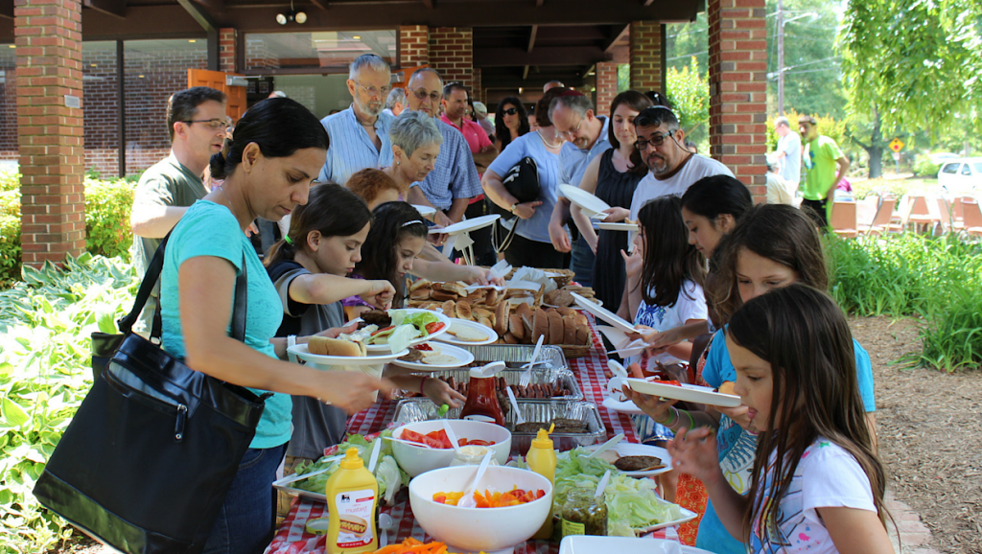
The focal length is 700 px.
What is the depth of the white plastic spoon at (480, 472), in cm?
148.6
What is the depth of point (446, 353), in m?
2.231
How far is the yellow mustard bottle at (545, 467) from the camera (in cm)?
161.2
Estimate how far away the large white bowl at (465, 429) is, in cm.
172.7
